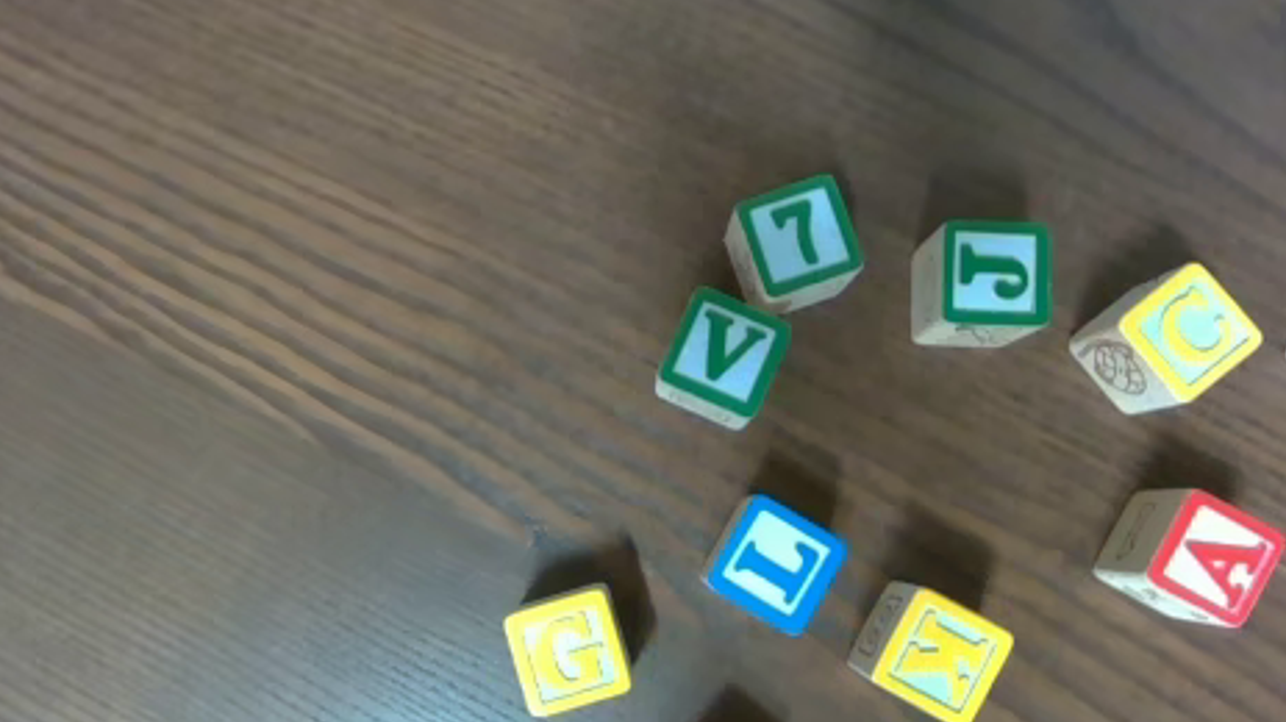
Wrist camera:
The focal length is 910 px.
Input: When passing the yellow block at (565, 642) over to the cube at (787, 237), does the object travel leftward in the photo?
Output: No
Input: Which would be the incorrect pick if the instruction was 'take the one on the left in this view', the cube at (787, 237) or the yellow block at (565, 642)?
Output: The cube
Input: If the photo is trimmed a little at a time from the top, which of the cube at (787, 237) or the yellow block at (565, 642) gets cut off first?
Output: The cube
